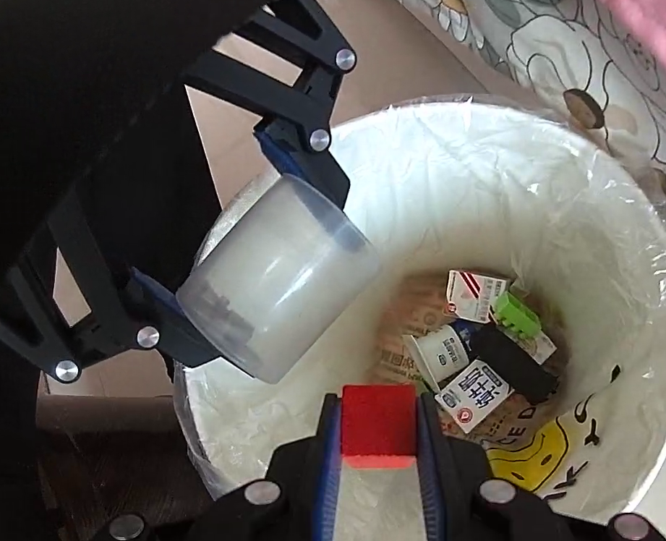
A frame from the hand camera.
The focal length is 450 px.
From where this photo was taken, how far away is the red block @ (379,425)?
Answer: 10.5 centimetres
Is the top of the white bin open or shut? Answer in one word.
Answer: Open
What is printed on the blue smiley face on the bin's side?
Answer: The smiley face is yellow, not blue.
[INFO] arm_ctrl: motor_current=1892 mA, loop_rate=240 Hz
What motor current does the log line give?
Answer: 1892 mA
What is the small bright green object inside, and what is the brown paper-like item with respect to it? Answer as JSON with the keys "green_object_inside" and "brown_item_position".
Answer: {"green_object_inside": "white lined bin", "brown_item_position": "under it"}
